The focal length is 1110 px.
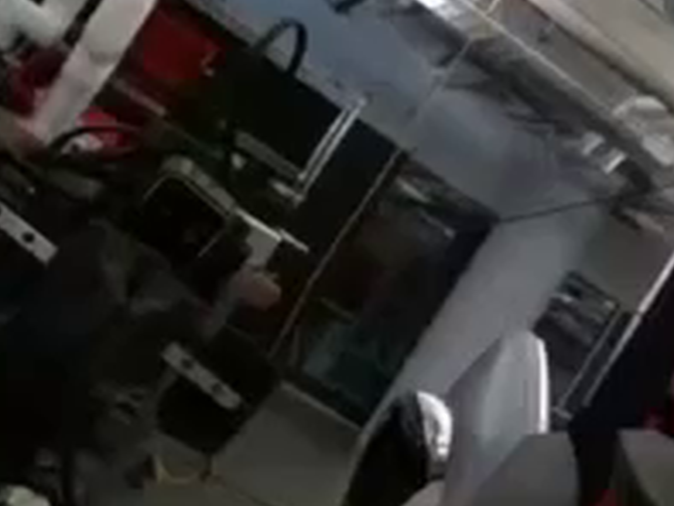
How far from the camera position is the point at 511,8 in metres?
4.556

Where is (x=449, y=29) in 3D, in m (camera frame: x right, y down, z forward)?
(0.486, -0.943, 4.690)

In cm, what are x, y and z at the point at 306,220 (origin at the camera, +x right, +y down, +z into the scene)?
(-11.0, -12.6, 447.4)

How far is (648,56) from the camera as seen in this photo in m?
4.243

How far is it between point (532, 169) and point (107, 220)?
4270mm

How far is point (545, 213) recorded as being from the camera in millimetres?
4675

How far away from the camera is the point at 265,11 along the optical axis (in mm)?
4584

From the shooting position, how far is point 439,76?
4684mm

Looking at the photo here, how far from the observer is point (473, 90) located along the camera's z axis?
185.19 inches

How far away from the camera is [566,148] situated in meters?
4.763

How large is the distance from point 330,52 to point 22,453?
3986 mm

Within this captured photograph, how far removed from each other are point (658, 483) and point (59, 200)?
58.6 centimetres

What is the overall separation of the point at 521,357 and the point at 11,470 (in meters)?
0.338

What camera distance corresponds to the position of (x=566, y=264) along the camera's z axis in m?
4.650

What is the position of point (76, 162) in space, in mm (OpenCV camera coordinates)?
(-144, -50, 650)

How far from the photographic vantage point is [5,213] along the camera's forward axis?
57.8 cm
